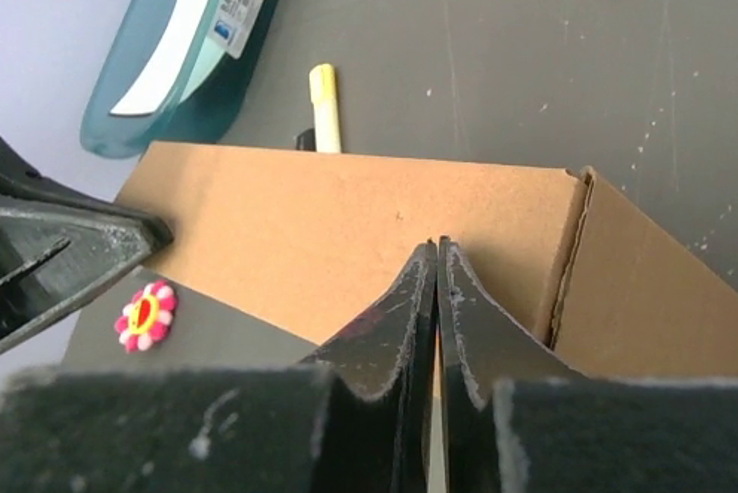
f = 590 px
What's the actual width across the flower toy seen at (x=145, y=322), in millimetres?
I'd say 71 mm.
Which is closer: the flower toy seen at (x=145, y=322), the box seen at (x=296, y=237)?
The box, by the look of it.
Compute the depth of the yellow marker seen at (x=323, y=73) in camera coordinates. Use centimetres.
It's roughly 54.7 cm from the lens.
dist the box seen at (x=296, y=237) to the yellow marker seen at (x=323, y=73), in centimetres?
Around 37.5 cm, point to point.
